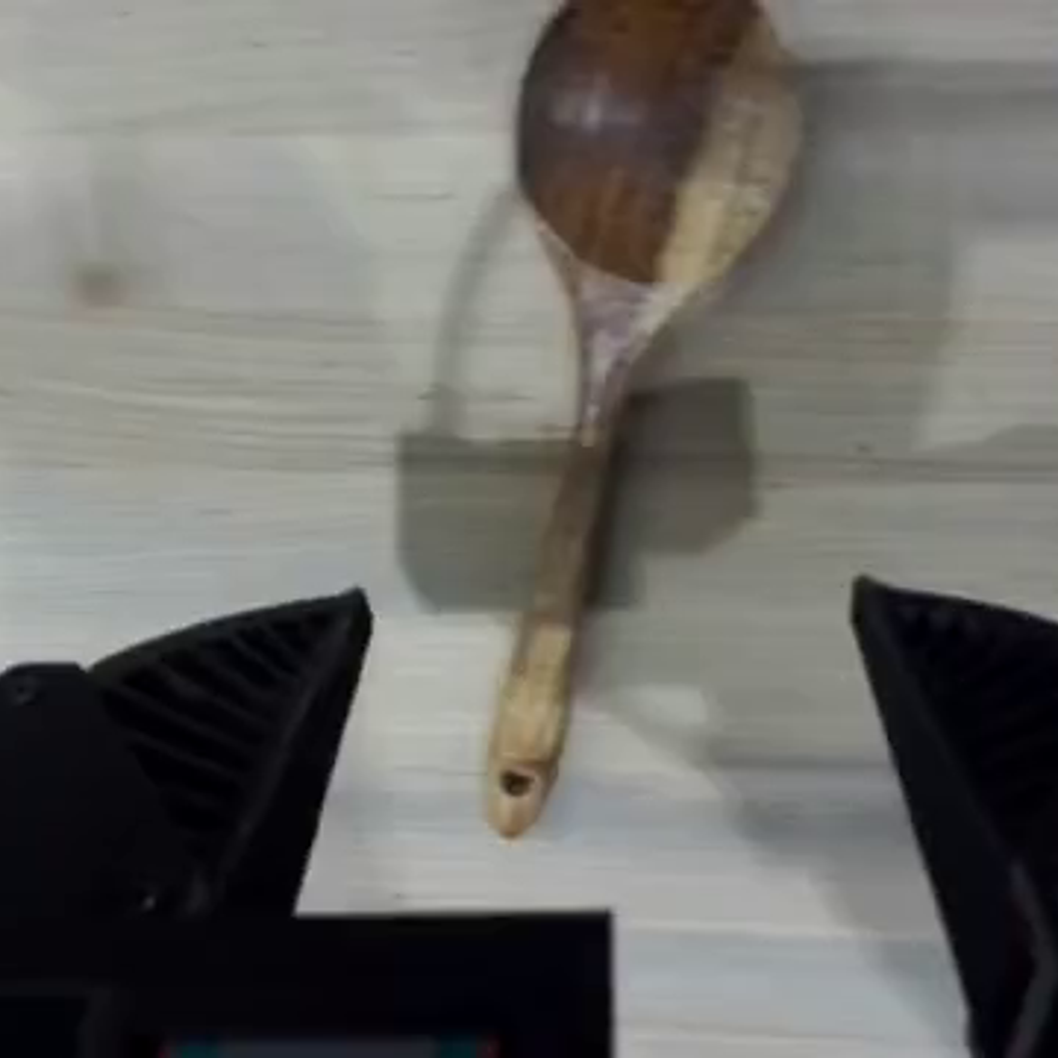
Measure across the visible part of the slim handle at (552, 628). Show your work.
True size: about 12.9 cm
Opposite edges: (504, 836), (601, 418)
Size in the image = sqrt((601 - 504)^2 + (836 - 418)^2) = 429 px
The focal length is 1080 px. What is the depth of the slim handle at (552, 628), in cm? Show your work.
Depth = focal length * true size / size in the image = 1080 * 12.9 / 429 = 32.5 cm
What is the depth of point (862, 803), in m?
0.32
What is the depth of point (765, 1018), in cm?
34.4
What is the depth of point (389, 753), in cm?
32.9
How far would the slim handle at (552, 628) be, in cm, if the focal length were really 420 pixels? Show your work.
Depth = focal length * true size / size in the image = 420 * 12.9 / 429 = 12.6 cm
